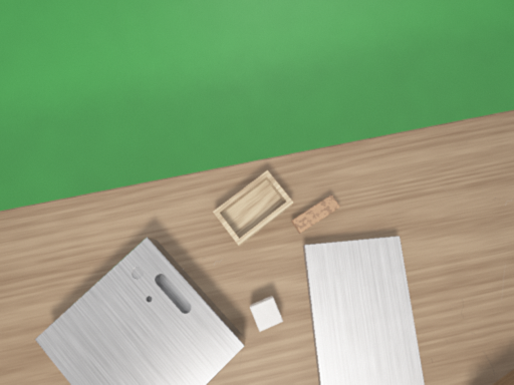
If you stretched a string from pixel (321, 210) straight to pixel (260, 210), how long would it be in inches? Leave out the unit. 2.6
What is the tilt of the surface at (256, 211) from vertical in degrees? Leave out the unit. 90
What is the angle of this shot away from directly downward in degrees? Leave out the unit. 11
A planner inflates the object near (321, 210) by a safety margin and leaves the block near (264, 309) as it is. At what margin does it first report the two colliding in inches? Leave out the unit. 2.8
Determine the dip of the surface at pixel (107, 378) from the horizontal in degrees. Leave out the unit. 0
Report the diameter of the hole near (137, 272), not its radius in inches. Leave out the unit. 0.5
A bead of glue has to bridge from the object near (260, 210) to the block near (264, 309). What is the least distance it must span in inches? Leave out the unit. 2.4
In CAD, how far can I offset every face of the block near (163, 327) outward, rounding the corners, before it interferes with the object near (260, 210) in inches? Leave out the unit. 2.3
